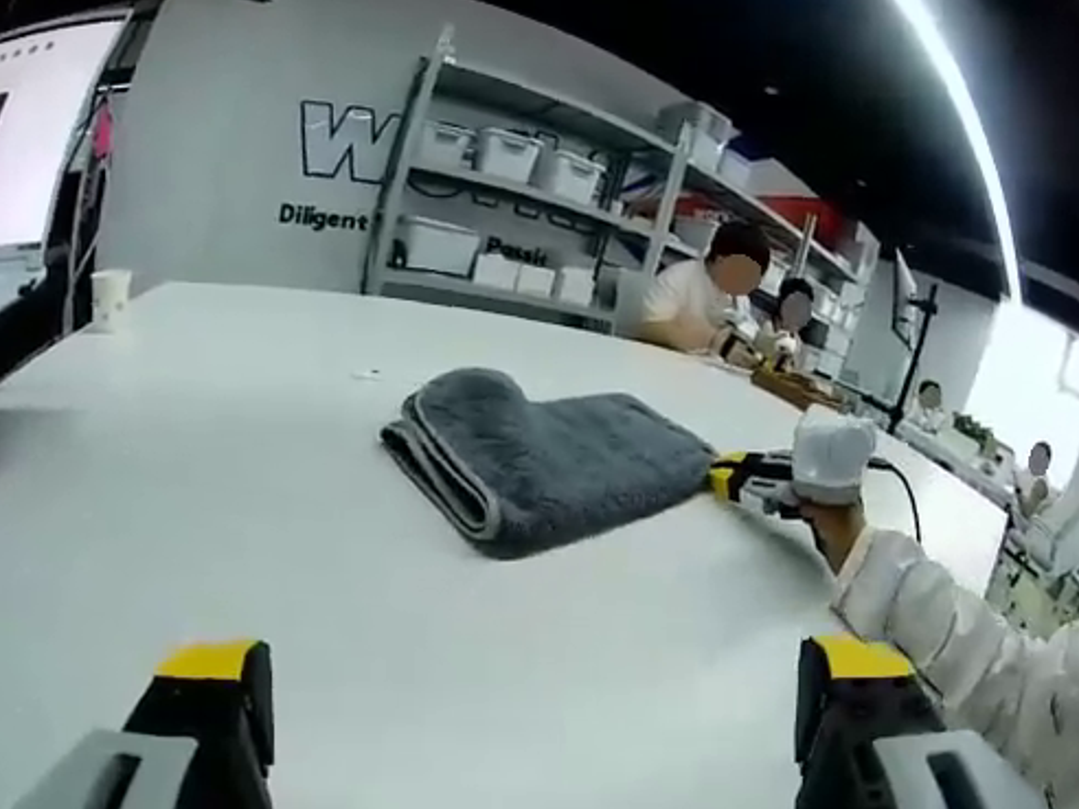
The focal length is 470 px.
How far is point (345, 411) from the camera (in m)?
0.426
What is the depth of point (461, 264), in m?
2.429
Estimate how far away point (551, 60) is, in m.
2.314
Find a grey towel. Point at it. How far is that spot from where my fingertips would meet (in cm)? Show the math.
Where the fingertips would meet: at (522, 620), depth ≈ 12.4 cm
Grey towel: at (529, 476), depth ≈ 33.2 cm
Ahead = object depth − fingertip depth = 33.2 − 12.4 = 20.8 cm
Right of the fingertips ≈ 0.1 cm
Down from the fingertips ≈ -2.5 cm
Straight-line distance = √(ahead² + right² + down²) = √(20.8² + 0.1² + (-2.5)²) = 20.9 cm
